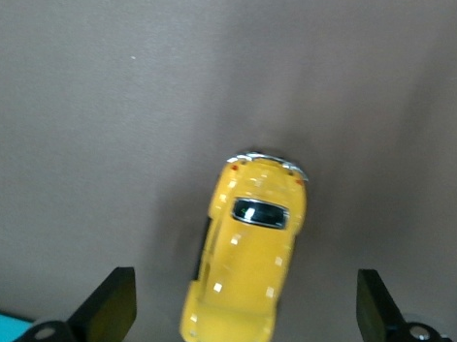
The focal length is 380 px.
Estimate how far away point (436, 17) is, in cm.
19.0
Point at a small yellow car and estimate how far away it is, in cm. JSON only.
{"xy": [256, 210], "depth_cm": 16.7}
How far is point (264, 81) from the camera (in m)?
0.190
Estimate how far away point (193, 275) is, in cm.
20.2
